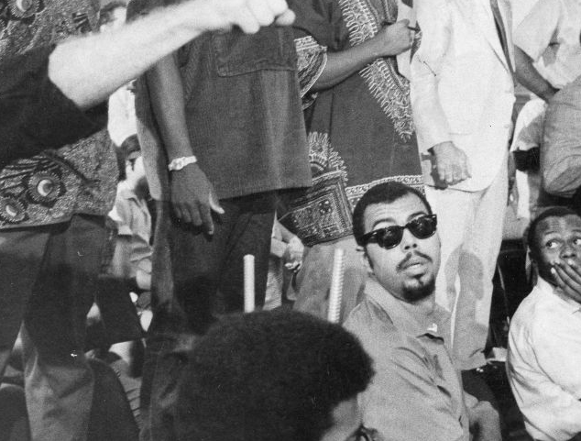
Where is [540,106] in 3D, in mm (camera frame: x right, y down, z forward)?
(734, -334, 3850)

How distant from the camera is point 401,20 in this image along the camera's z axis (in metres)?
3.71

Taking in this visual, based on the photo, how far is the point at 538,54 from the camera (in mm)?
3825

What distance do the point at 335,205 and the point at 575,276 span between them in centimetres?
71

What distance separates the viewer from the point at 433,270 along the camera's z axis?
11.4ft

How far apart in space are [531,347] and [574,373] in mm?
134

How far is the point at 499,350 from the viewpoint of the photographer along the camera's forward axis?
372 centimetres

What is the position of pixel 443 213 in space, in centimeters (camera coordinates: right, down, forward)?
(44, -2, 376)

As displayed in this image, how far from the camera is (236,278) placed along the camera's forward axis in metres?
3.55

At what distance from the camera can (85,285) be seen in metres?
3.56

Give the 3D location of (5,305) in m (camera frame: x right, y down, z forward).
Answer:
(-0.76, 0.23, 3.51)

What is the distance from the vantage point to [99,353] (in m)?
3.59

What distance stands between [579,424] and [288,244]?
953 millimetres

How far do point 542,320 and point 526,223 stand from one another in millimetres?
305

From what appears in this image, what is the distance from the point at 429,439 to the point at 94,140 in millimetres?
1177

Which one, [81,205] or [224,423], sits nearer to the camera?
[224,423]

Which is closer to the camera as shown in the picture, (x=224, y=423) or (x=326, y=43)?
(x=224, y=423)

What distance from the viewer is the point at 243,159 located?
3550mm

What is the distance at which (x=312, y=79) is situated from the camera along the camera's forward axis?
11.9 ft

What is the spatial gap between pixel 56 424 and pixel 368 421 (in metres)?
0.88
